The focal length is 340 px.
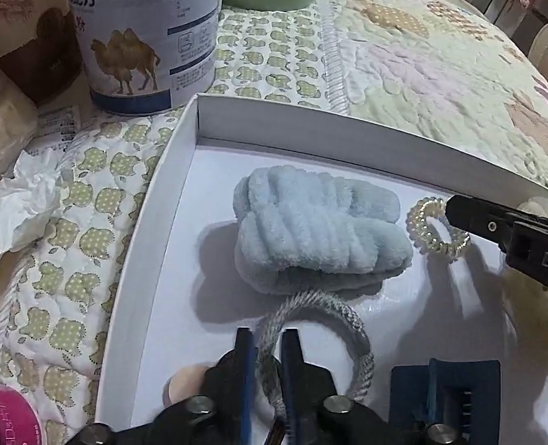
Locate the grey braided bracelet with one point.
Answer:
[323, 324]

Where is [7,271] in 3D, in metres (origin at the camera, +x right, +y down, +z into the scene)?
(-0.144, 0.022, 0.141)

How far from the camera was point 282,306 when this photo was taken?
0.145 m

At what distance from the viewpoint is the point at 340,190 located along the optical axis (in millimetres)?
152

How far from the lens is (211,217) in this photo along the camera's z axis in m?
0.175

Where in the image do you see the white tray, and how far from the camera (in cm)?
(152,253), 14.6 cm

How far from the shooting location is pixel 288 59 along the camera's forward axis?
26.4 centimetres

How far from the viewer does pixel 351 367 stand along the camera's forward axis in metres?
0.145

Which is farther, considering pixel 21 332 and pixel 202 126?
pixel 202 126

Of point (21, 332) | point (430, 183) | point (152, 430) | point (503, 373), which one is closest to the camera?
point (152, 430)

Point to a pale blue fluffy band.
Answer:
[318, 236]

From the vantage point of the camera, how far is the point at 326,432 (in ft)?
0.227

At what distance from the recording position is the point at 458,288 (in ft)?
0.578

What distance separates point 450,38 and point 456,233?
365mm

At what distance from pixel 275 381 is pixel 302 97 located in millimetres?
194

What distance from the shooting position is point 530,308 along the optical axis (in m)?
0.167

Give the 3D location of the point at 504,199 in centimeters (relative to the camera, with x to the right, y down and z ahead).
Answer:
(17.4, -2.2, 21.4)

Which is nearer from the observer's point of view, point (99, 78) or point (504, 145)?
point (99, 78)

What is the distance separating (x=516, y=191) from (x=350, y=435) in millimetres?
230

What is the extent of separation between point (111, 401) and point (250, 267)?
0.246 ft
